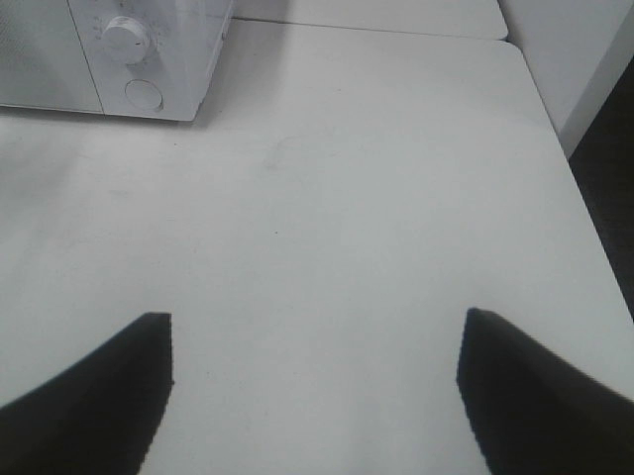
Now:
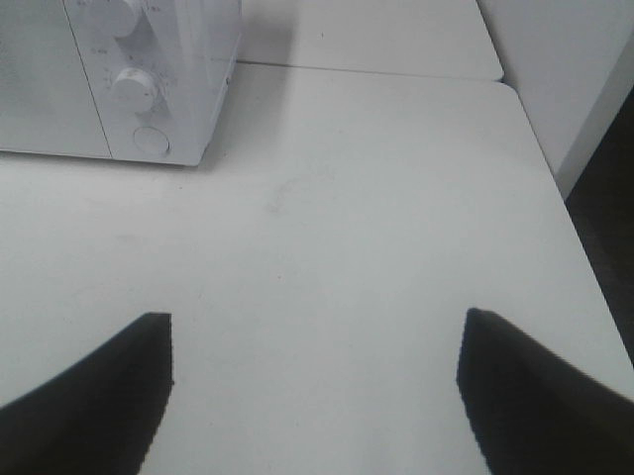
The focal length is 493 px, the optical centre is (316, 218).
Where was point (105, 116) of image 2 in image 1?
[96, 67]
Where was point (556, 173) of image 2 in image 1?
[560, 131]
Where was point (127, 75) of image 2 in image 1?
[117, 23]
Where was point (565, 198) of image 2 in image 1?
[567, 160]
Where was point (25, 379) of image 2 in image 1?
[18, 331]
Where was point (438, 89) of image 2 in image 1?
[440, 47]
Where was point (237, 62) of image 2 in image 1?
[233, 18]
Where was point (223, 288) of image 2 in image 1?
[218, 245]
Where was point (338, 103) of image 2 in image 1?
[337, 60]
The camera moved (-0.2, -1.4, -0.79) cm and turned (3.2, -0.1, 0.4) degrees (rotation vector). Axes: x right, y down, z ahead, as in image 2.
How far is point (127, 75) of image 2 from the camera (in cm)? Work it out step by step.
Match in image 1: (117, 23)
Lens distortion: small
Without the rotation = (117, 23) rotated by (-3.2, 0.1, -0.4) degrees = (121, 56)
Parallax in y = 56 - 75 = -19 px
Pixels from centre = 56 - 218 = -162 px
Depth = (focal length * move down - pixels from centre * move ahead) / parallax = (493 * (-1.4) - (-162) * (-0.79)) / (-19) = (-690.2 - 127.98) / (-19) = -818.18 / (-19) = 43.1 cm
